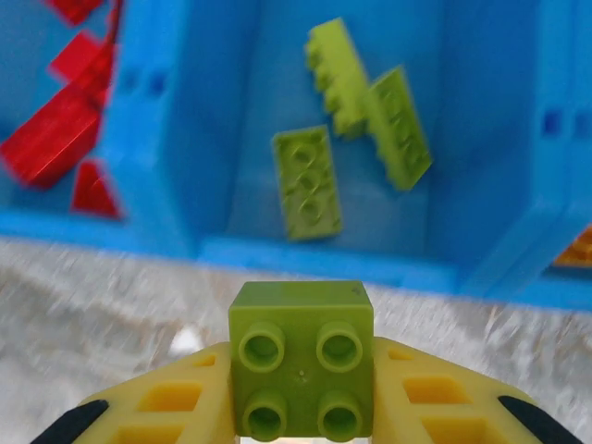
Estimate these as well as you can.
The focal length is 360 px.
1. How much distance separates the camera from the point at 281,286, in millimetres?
92 millimetres from the camera.
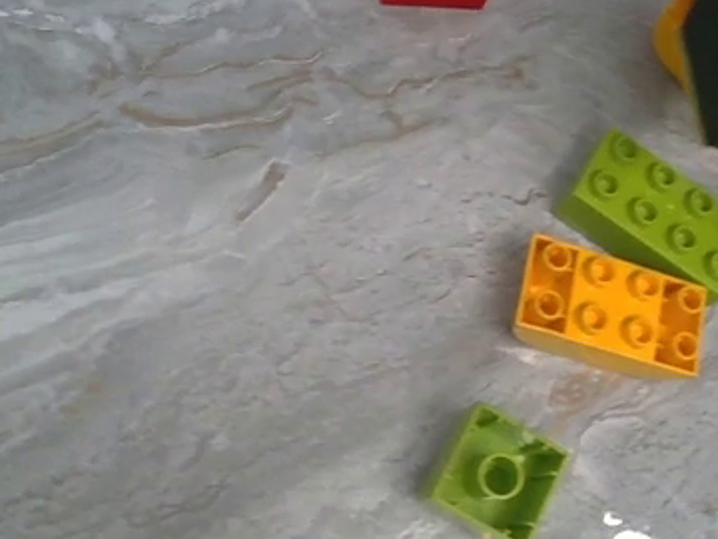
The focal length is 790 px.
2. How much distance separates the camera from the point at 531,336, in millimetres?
243 millimetres from the camera.
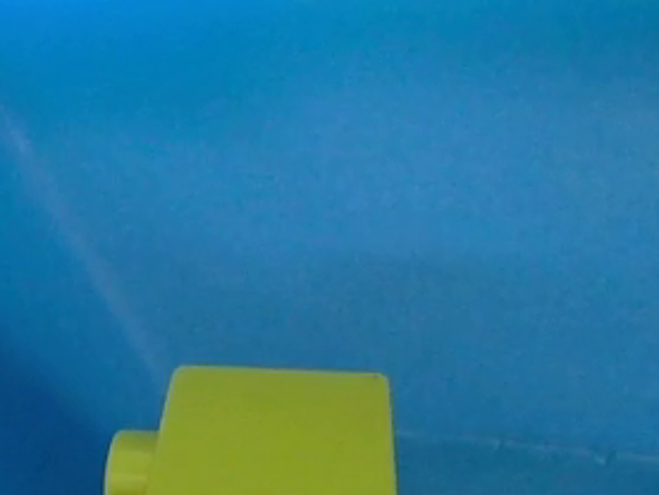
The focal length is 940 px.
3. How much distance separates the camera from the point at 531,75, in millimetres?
94 millimetres from the camera.
